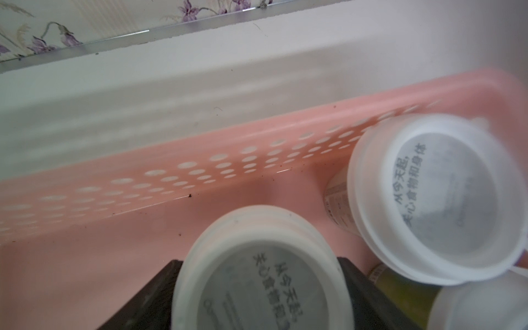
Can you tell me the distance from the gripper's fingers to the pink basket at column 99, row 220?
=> 13.1 cm
